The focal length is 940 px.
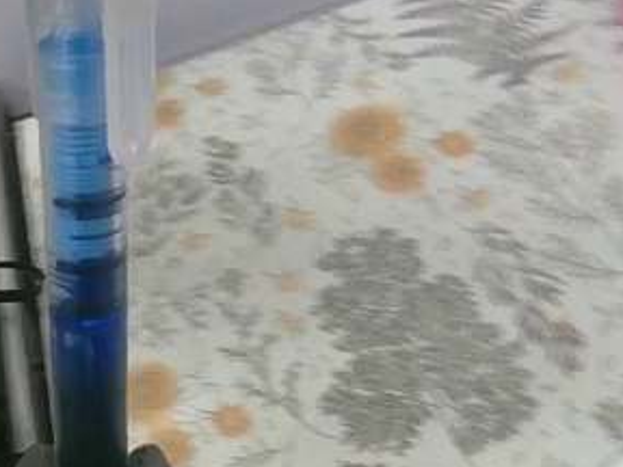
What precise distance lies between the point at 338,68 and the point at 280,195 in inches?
4.41

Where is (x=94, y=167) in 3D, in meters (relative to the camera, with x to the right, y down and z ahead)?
(-0.025, -0.008, 0.107)

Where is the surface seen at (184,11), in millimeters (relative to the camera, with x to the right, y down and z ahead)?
(-99, -169, 734)

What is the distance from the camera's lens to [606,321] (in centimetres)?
52.1

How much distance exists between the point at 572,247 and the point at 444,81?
0.149 metres

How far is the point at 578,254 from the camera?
0.548 metres

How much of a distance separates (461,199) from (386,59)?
0.129 metres

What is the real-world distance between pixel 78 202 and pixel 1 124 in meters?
0.623

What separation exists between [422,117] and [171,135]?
16.3cm

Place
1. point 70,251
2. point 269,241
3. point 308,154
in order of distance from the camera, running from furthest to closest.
point 308,154, point 269,241, point 70,251

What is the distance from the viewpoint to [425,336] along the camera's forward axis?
1.732 ft

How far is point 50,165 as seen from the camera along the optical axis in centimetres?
10.7

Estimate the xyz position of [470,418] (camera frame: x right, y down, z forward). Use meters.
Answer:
(0.078, 0.094, 0.495)

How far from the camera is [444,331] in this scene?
0.528 metres

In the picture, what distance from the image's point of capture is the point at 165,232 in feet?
1.961

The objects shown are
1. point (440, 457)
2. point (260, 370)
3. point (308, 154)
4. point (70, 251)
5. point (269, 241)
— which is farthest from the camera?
point (308, 154)

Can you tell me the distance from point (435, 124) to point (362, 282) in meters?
0.123

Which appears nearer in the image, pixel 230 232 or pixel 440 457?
pixel 440 457

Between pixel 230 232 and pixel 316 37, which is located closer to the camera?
pixel 230 232

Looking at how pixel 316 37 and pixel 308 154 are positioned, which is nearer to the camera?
pixel 308 154

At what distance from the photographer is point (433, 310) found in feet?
1.762

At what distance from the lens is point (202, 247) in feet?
1.921

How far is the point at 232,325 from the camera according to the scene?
548 mm
